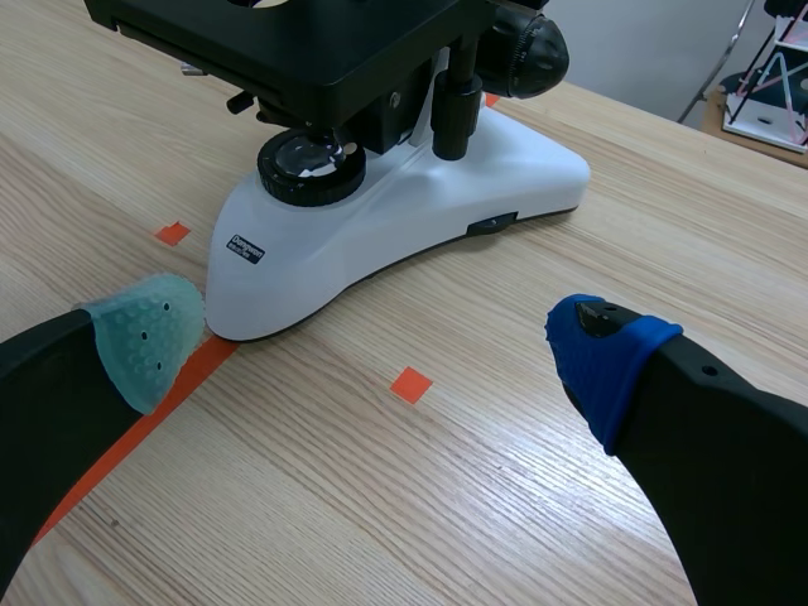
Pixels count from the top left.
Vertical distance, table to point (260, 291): 5 centimetres
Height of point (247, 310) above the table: 3 centimetres
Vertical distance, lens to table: 28 centimetres
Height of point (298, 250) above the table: 6 centimetres
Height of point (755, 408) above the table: 22 centimetres
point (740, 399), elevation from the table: 22 centimetres
